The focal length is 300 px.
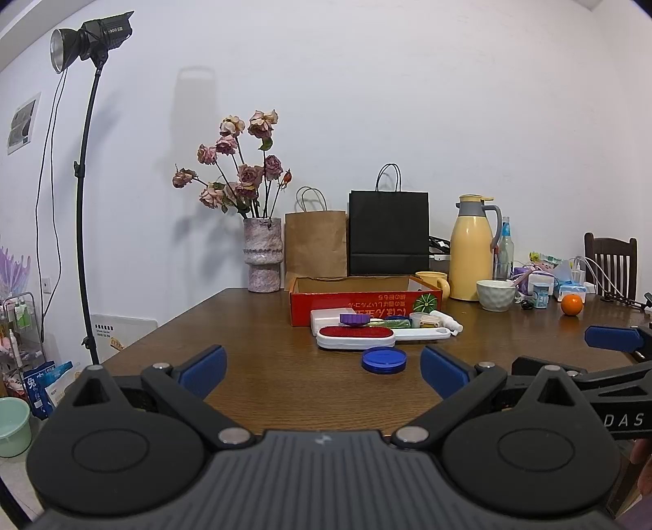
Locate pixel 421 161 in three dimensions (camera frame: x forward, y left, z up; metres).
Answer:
(1.000, -0.345, 0.395)

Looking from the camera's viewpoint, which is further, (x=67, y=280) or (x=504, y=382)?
(x=67, y=280)

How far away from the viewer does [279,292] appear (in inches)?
38.30

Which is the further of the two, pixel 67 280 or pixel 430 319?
pixel 67 280

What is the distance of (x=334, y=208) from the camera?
1.03 metres

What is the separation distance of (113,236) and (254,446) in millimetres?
1364

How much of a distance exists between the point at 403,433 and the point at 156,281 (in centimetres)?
124.1

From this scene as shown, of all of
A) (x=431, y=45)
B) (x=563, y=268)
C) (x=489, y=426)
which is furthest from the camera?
(x=431, y=45)

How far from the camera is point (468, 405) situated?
0.07 meters

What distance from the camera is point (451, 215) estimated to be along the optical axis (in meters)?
1.02

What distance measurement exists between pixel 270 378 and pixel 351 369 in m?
0.12

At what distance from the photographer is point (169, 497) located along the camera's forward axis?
3.7 cm

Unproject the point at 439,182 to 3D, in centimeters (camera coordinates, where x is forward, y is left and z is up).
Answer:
(100.7, -41.3, 32.2)

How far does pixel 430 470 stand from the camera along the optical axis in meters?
0.05

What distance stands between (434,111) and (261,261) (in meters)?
0.83

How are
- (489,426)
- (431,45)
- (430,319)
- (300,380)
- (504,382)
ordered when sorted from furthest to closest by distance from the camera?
(431,45) → (430,319) → (300,380) → (504,382) → (489,426)

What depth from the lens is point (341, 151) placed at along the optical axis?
1005mm

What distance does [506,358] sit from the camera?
0.42 metres

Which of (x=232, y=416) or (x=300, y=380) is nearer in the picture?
(x=232, y=416)

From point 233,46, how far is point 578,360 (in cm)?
146.1

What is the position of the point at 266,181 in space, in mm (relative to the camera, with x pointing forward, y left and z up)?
(934, 185, 289)

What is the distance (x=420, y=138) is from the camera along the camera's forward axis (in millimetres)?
988

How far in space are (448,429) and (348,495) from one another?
0.03 meters
